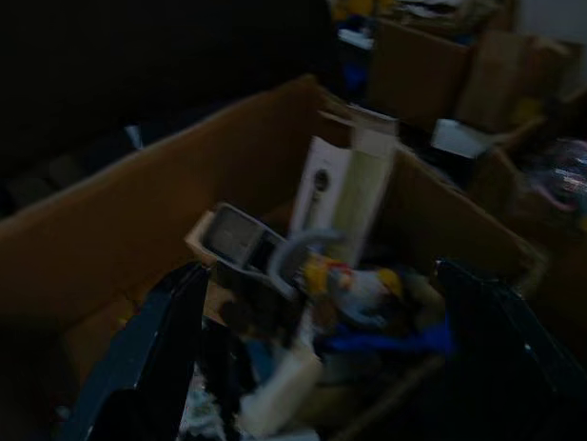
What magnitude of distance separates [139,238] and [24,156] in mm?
145

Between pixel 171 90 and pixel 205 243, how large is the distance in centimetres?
18.2

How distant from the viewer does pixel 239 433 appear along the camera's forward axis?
0.318 m

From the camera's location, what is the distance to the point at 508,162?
64.9 centimetres

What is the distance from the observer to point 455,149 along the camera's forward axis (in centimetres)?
101.1

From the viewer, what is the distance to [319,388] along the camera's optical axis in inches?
12.98

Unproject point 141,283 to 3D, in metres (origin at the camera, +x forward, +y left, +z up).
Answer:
(0.505, 0.197, -0.081)

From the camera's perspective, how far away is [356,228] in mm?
410

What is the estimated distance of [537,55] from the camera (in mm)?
863

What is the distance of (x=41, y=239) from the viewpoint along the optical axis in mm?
388

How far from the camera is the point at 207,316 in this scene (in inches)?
15.91

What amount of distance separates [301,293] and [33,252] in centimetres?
27.6

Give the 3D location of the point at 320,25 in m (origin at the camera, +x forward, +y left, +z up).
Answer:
(0.429, -0.029, 0.215)

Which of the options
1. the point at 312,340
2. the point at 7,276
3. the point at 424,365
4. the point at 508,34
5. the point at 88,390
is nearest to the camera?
the point at 88,390

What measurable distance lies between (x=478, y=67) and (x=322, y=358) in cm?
87.2

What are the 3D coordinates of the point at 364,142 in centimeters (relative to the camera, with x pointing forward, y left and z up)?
(38.1, -7.0, 7.6)

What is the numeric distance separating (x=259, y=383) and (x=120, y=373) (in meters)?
0.312

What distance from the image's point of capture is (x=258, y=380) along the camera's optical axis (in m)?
0.356

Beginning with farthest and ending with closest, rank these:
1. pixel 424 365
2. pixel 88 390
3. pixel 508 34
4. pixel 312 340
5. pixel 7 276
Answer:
1. pixel 508 34
2. pixel 7 276
3. pixel 312 340
4. pixel 424 365
5. pixel 88 390

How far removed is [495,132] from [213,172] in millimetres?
775

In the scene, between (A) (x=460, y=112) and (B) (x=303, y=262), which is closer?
(B) (x=303, y=262)

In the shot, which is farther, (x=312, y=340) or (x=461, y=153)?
(x=461, y=153)
